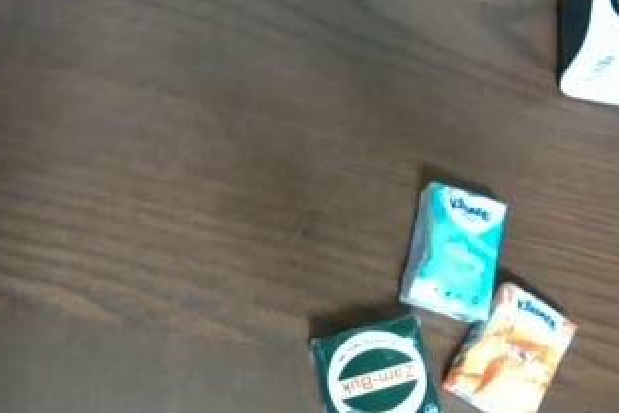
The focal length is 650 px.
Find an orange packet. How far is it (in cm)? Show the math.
Position in the image: (510, 356)
Opposite edges: (482, 410), (544, 302)
Apparent size = √((544 − 482)² + (410 − 302)²) = 125 px
True size ≈ 7.6 cm
Depth = focal length × true size / apparent size = 650 × 7.6 / 125 = 39.5 cm
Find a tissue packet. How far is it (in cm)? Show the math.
Position in the image: (453, 259)
Opposite edges: (442, 313), (468, 191)
Apparent size = √((468 − 442)² + (313 − 191)²) = 125 px
True size ≈ 7.6 cm
Depth = focal length × true size / apparent size = 650 × 7.6 / 125 = 39.5 cm
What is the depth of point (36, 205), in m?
0.363
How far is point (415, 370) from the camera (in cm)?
36.9
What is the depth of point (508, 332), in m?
0.379
